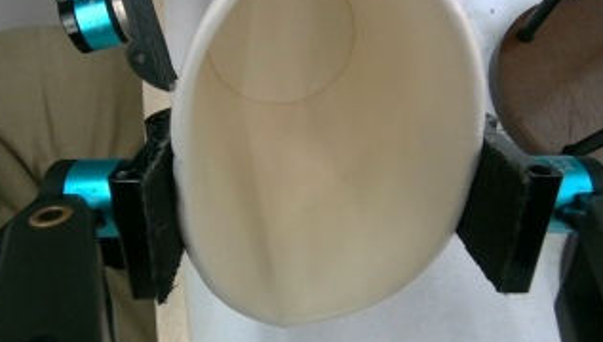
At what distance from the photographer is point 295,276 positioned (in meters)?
0.10

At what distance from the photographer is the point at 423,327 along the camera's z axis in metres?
0.18

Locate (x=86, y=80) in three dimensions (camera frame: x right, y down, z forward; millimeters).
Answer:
(-170, -71, 315)

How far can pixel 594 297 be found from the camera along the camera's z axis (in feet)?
0.22

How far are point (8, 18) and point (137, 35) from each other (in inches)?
49.00

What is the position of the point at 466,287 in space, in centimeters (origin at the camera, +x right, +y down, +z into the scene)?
(7.1, 5.0, 18.3)

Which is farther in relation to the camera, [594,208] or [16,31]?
[16,31]

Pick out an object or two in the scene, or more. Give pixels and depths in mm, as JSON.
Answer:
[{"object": "paper cup", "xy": [322, 132], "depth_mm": 129}]

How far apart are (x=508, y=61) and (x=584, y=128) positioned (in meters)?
0.05

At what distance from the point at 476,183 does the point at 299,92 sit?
6.7 cm

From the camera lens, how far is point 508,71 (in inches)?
8.11

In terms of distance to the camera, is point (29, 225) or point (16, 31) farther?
point (16, 31)

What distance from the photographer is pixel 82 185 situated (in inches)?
2.82

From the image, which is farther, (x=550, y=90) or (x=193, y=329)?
(x=550, y=90)

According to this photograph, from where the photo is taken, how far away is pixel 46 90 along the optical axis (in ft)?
1.01

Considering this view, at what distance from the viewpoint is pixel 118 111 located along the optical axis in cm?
32.0

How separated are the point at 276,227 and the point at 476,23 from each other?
0.606ft

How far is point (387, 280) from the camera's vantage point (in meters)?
0.10
